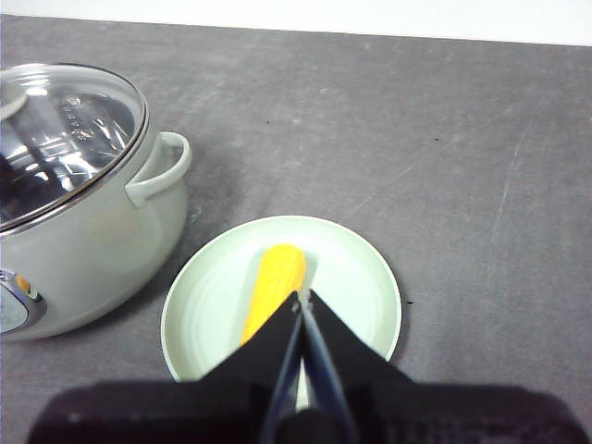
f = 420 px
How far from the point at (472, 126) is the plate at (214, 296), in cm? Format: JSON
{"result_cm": 38.3}
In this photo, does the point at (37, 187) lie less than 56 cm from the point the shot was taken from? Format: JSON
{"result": true}
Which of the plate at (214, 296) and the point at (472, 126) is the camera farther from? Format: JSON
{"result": "point at (472, 126)"}
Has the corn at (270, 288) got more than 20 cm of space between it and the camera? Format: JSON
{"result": true}
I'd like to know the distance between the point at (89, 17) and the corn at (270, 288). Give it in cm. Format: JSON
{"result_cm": 81.5}
